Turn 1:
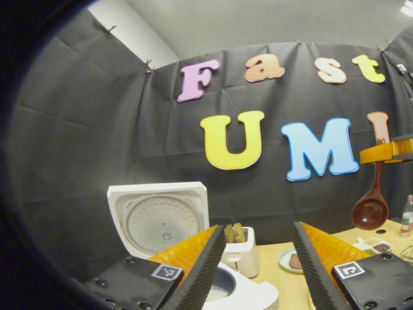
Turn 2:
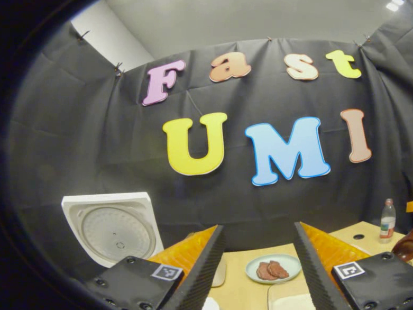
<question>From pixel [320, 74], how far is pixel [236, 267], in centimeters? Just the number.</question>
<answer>121.1</answer>
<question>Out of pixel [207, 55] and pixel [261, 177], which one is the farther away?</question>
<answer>pixel [207, 55]</answer>
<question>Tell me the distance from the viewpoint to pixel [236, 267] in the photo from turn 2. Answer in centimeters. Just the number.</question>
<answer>57.6</answer>
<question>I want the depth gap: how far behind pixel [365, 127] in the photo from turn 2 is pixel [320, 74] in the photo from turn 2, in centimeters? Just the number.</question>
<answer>10.5</answer>
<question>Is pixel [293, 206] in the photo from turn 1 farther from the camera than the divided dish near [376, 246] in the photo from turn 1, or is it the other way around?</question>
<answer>pixel [293, 206] in the photo from turn 1</answer>
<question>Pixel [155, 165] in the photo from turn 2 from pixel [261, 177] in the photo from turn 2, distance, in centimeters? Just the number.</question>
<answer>55.3</answer>
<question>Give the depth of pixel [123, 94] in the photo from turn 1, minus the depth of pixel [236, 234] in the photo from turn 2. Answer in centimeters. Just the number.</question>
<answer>25.6</answer>
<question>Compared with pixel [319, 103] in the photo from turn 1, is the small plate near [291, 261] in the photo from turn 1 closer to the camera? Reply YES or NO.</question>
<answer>YES.</answer>
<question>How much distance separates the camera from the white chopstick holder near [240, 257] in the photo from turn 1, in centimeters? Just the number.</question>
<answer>45.9</answer>
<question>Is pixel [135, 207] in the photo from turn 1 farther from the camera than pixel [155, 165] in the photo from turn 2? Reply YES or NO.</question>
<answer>NO.</answer>
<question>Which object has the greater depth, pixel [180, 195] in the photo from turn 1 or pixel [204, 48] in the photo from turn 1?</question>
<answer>pixel [204, 48] in the photo from turn 1</answer>
